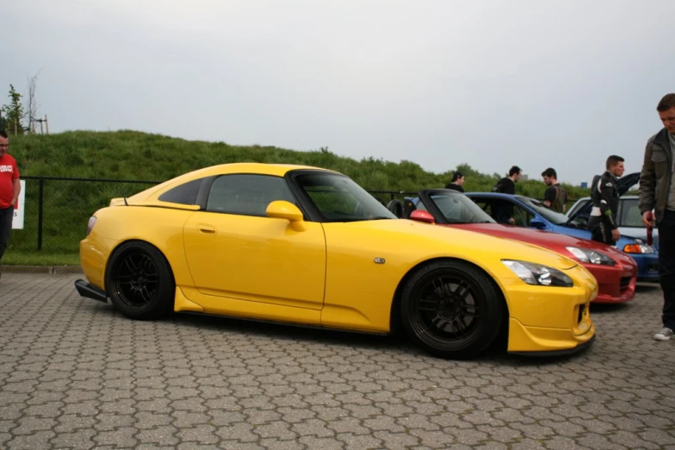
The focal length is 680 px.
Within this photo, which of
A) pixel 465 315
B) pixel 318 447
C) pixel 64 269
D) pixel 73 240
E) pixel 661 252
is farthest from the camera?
pixel 73 240

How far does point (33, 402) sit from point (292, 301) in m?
2.16

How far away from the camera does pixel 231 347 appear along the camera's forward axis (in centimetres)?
527

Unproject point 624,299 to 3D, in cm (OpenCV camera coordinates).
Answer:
(336, 87, 793)

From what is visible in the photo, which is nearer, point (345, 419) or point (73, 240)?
point (345, 419)

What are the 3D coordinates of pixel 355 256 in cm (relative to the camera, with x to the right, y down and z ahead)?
(14, 24, 523)

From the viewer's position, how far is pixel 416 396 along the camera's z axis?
13.4ft

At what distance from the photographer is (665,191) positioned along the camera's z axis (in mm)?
6086

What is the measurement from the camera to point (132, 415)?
3.61m

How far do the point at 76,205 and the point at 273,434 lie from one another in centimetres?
1699

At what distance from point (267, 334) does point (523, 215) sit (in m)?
5.82

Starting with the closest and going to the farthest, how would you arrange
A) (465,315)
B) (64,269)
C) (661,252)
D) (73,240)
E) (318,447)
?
(318,447) → (465,315) → (661,252) → (64,269) → (73,240)

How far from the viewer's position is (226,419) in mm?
3592

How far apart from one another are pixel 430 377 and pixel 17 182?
7.24m

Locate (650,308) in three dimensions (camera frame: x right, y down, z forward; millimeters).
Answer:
(3852, 1023, 8344)

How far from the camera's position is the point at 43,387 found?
411 cm

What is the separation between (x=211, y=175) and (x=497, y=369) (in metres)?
3.12

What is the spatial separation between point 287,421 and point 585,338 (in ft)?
8.72

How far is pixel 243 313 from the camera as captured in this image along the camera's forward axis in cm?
570

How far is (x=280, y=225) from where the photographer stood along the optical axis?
558cm

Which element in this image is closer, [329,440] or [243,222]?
[329,440]

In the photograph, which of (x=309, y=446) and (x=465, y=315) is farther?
(x=465, y=315)

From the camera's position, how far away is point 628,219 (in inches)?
479
